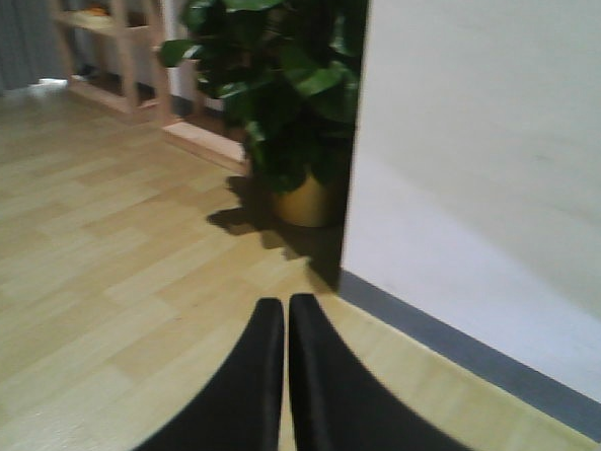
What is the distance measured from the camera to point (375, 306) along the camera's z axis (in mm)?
1513

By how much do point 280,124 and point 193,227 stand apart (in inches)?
16.39

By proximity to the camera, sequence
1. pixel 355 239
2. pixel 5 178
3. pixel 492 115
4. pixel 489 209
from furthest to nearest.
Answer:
pixel 5 178 > pixel 355 239 > pixel 489 209 > pixel 492 115

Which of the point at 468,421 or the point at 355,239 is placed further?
the point at 355,239

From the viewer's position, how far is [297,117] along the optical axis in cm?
157.8

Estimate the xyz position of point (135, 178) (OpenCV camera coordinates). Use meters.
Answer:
(-0.596, -0.168, 1.797)

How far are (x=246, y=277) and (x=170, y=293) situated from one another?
0.20 metres

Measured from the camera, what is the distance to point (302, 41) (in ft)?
4.79

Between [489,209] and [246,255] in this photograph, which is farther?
[246,255]

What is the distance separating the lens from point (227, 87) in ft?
4.97

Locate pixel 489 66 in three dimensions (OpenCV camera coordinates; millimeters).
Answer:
(383, -324, 1029)

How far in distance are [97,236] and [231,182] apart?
51.3 cm

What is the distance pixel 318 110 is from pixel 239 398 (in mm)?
1374

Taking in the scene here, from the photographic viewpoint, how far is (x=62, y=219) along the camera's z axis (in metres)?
1.54

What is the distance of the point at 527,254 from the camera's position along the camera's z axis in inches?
44.89

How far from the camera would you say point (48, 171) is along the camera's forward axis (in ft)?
5.96

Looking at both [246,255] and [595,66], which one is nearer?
[595,66]

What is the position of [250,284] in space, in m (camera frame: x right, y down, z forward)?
(-0.128, 0.153, 1.307)

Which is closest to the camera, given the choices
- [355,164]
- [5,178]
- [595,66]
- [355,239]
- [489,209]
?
[595,66]

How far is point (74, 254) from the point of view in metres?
1.39

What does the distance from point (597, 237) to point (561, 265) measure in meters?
0.10

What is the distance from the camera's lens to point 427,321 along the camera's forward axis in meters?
1.40

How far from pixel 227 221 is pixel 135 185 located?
41.1 centimetres
